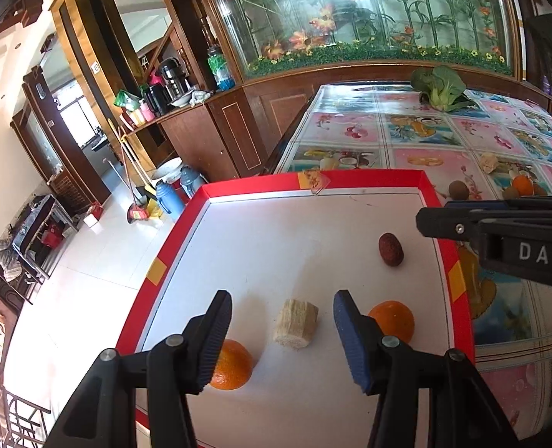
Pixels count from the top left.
The 3D distance between the spot at pixel (101, 122) and the spot at pixel (380, 195) comes to 224 cm.
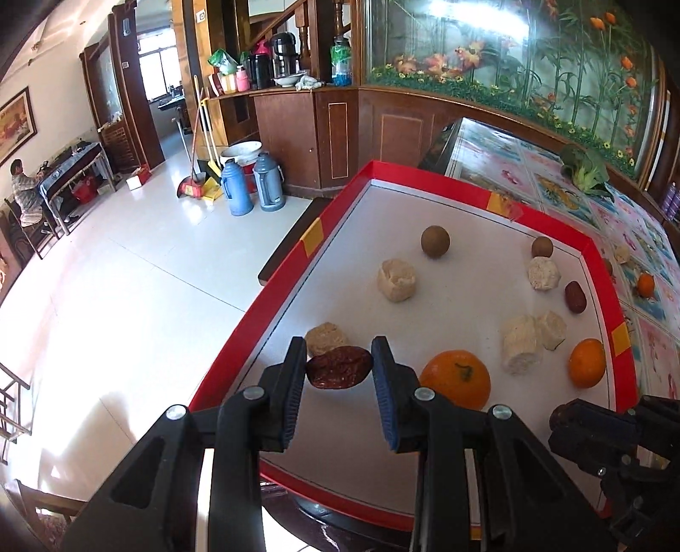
The 3D distance between the spot at pixel (434, 382) and the spot at pixel (364, 468) comes to 5 cm.
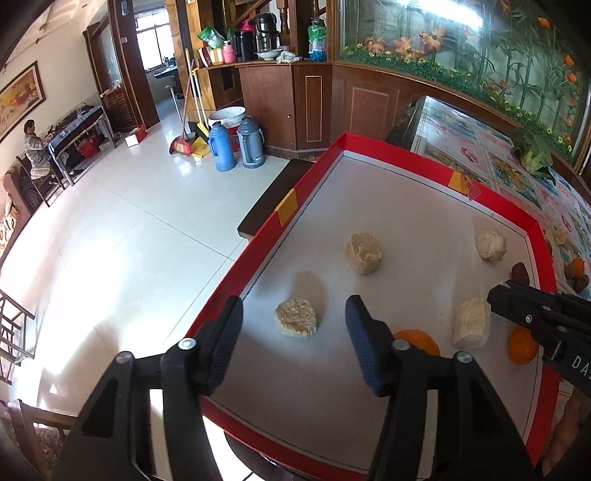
The 3D distance between the spot at pixel (360, 206) and the spot at pixel (241, 360) comes to 15 cm.
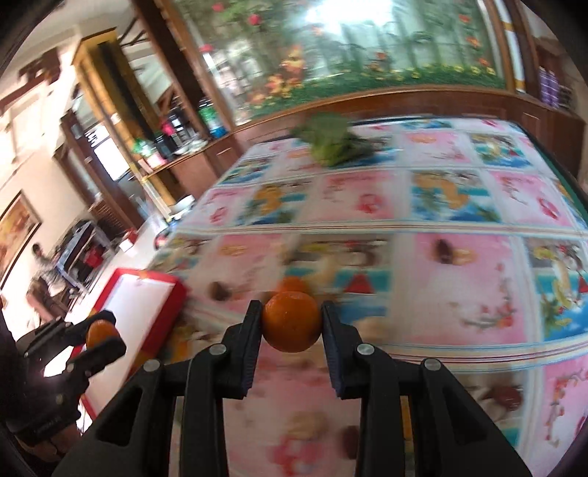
The 3D distance between the spot at pixel (277, 273) and the spot at pixel (171, 206) comes to 213 cm.
